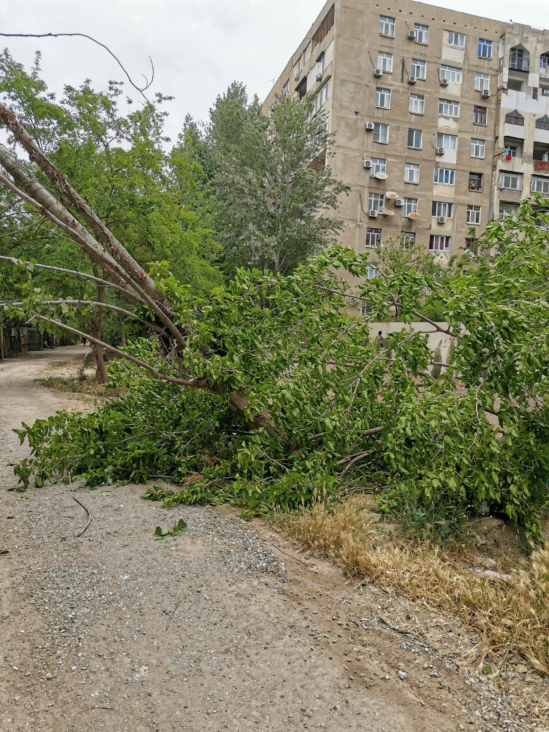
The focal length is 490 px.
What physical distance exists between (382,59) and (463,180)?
8.02 metres

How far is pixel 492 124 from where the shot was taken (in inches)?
1155

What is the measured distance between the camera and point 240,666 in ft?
8.71

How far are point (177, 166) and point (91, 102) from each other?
280 centimetres

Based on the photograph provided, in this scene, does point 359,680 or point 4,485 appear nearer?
point 359,680

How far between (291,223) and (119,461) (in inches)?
721

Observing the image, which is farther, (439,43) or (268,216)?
(439,43)

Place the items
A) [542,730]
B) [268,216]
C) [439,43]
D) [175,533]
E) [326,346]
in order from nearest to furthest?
1. [542,730]
2. [175,533]
3. [326,346]
4. [268,216]
5. [439,43]

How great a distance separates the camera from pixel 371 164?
88.4 ft

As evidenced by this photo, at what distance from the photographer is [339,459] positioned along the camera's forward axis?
5.65m

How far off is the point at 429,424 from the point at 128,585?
2.54 m

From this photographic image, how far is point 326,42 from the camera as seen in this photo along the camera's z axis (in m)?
27.1

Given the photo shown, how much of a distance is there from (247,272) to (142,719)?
13.8ft

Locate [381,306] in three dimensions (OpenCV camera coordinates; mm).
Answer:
(1077, -595, 4977)

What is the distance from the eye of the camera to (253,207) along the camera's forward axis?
22.0 metres

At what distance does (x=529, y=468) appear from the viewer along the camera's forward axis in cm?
444

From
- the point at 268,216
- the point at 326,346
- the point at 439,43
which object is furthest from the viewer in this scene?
the point at 439,43

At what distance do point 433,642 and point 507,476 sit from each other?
1.86 m

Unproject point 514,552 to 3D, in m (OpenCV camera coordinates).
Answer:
(2.07, 1.60, 4.26)

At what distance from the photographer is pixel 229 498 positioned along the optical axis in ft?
16.8

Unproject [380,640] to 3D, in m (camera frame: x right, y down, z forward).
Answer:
(0.63, 1.63, 2.94)

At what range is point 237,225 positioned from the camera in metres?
22.7
